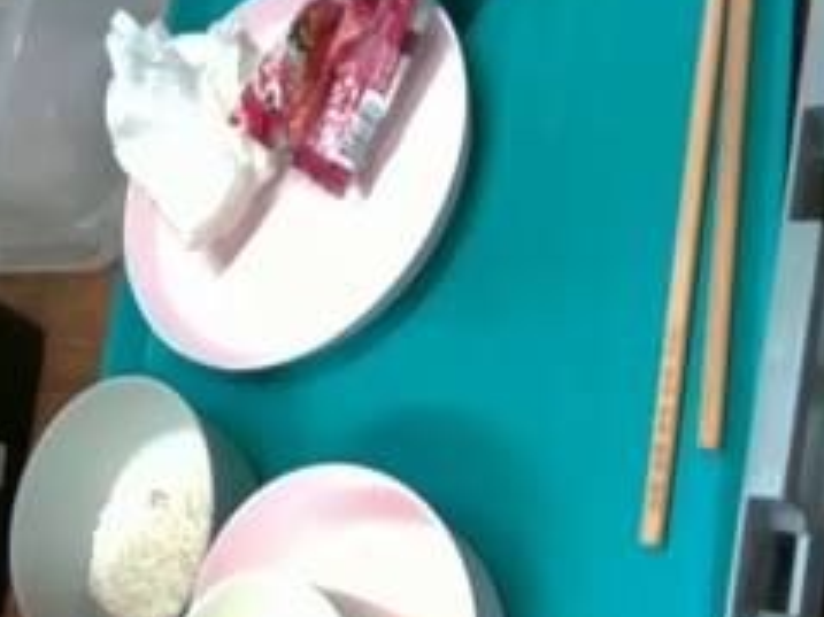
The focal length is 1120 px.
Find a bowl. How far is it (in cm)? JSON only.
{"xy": [101, 556], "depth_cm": 50.7}
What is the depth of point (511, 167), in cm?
43.4
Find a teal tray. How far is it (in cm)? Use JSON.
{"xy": [484, 394], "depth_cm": 41.7}
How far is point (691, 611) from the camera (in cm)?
35.1
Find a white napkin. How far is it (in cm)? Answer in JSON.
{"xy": [187, 153], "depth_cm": 49.8}
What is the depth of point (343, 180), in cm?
46.9
